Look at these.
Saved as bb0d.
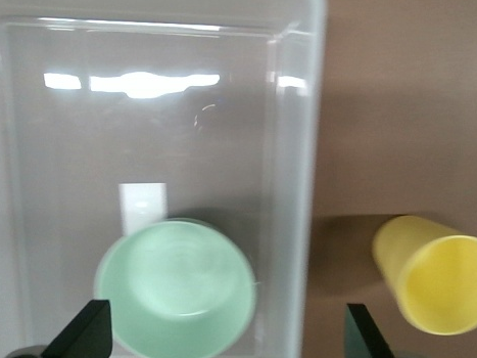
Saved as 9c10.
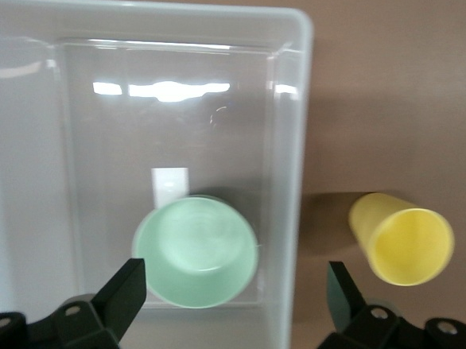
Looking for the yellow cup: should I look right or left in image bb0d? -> Right
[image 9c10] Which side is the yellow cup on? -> Right
